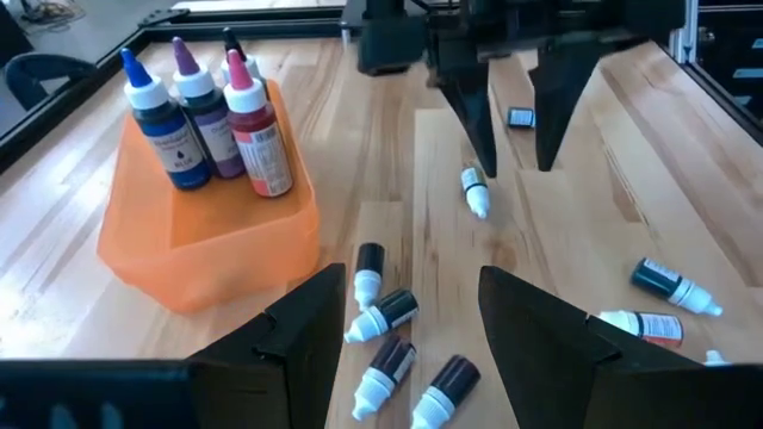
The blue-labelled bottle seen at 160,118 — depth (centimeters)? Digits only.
29.3

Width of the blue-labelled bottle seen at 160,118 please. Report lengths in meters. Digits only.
0.033

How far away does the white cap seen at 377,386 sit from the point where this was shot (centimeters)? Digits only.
20.9

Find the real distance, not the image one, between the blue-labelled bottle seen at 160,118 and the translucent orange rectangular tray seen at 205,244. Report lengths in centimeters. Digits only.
13.9

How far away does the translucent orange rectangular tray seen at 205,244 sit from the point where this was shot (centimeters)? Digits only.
21.6

